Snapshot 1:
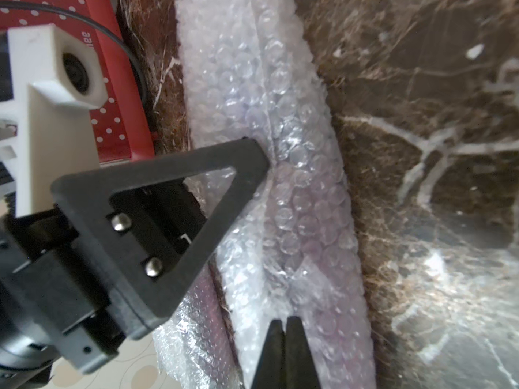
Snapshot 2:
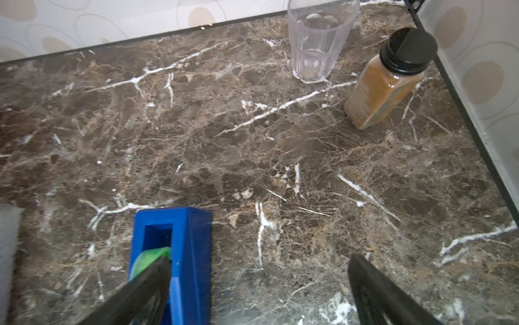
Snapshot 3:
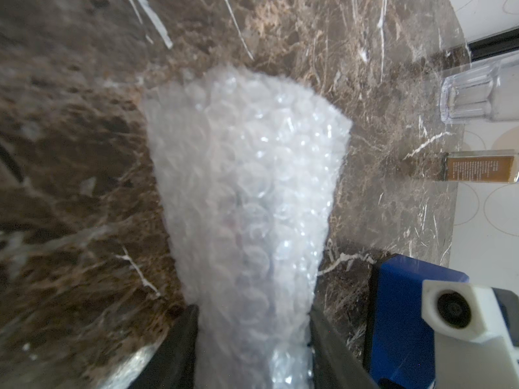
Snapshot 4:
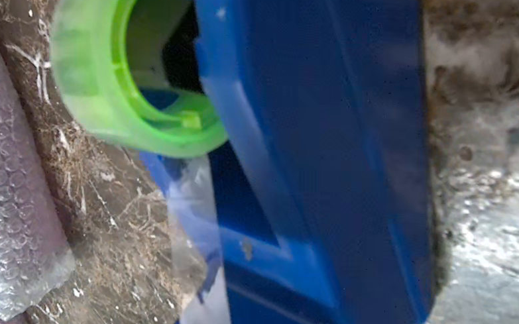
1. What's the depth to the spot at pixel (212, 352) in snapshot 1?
32.0 cm.
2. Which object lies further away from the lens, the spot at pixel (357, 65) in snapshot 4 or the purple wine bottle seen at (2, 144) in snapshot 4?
The purple wine bottle seen at (2, 144) in snapshot 4.
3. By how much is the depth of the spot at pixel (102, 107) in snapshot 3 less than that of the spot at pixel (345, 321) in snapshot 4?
4.2 cm.
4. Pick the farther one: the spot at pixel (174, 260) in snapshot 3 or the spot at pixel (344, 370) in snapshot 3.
The spot at pixel (174, 260) in snapshot 3.
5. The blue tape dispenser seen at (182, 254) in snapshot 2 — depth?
17.4 cm.
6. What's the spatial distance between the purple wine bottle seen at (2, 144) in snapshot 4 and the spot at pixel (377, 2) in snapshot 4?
27.8 cm.
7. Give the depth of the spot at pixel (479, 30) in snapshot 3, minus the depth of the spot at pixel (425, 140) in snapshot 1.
36.9 cm.
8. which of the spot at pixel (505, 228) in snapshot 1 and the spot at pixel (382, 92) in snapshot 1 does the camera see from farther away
The spot at pixel (382, 92) in snapshot 1.
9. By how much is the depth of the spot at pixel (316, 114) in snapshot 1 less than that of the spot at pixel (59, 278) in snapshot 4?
21.6 cm.
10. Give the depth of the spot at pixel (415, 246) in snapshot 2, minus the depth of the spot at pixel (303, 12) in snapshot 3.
7.4 cm.
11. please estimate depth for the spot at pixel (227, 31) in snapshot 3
10.1 cm.
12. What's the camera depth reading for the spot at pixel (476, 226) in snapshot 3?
52.5 cm.
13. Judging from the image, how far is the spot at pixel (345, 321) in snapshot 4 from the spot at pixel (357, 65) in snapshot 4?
5.8 cm.
